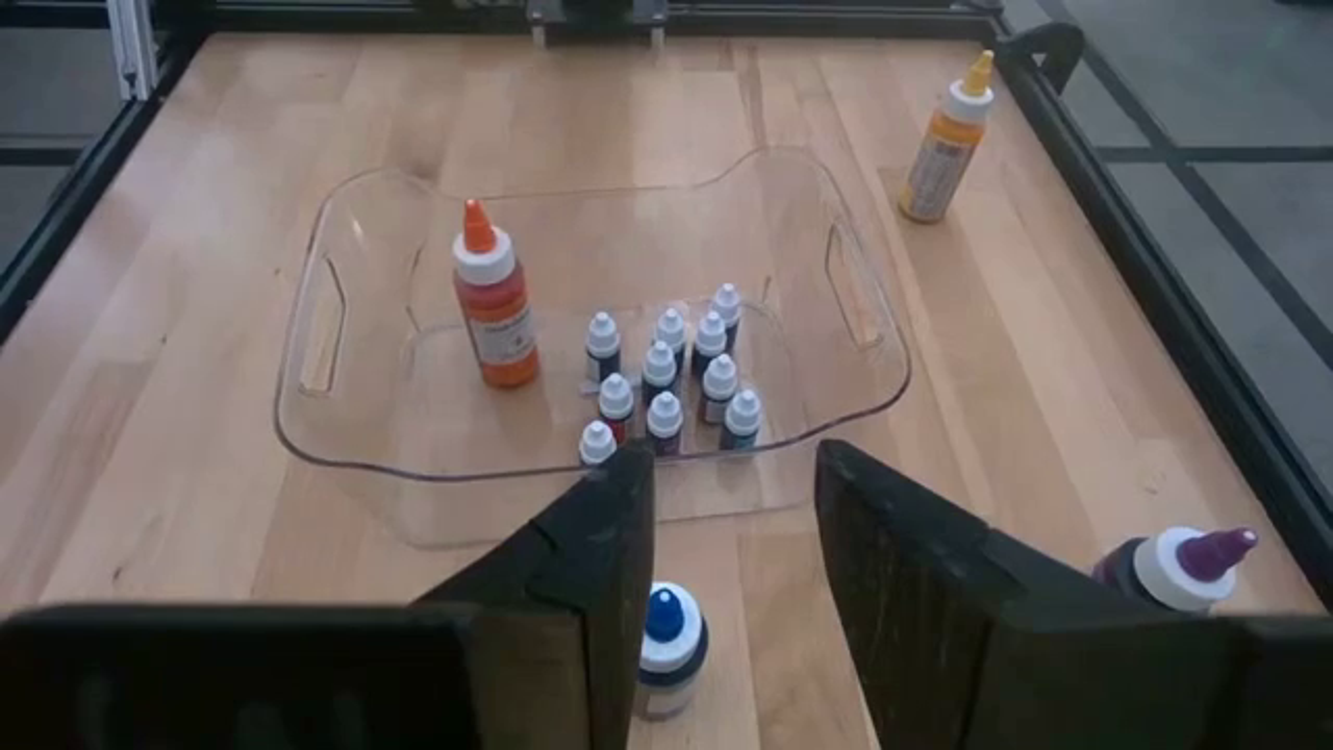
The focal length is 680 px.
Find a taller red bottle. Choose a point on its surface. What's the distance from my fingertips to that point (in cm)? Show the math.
Where the fingertips would meet: pixel (733, 492), depth: about 10.9 cm
Taller red bottle: pixel (494, 303), depth: about 33.3 cm
Ahead = object depth - fingertip depth = 33.3 - 10.9 = 22.4 cm
Right of the fingertips: about -9.5 cm
Down from the fingertips: about -5.5 cm
Total distance = sqrt(ahead^2 + right^2 + down^2) = sqrt(22.4^2 + (-9.5)^2 + (-5.5)^2) = 24.9 cm
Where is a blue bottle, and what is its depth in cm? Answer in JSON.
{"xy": [665, 638], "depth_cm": 23.1}
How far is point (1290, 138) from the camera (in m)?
2.22
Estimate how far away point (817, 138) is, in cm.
55.6
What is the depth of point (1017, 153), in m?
0.56
